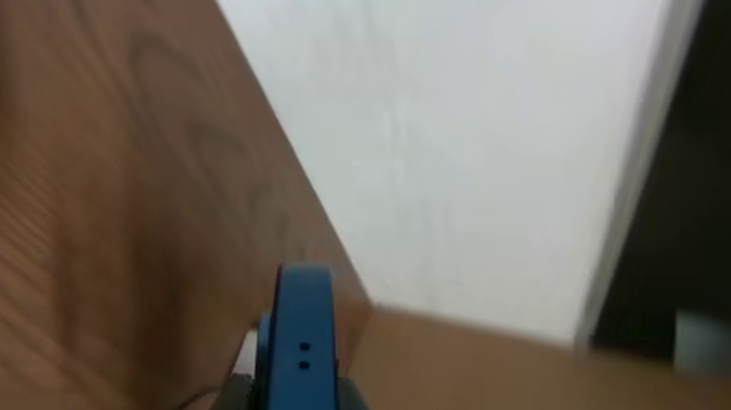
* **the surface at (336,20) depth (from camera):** 20.2 in
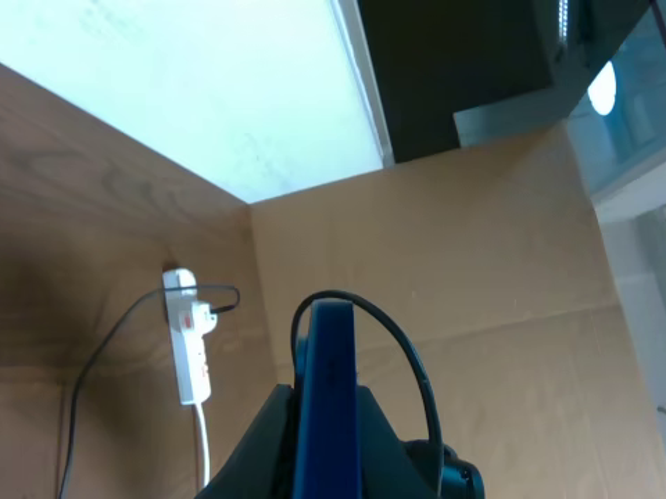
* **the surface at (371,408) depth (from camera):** 3.2 in
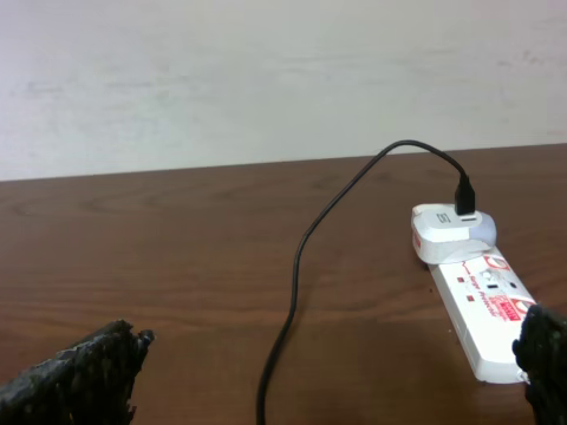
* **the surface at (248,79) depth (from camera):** 22.5 in
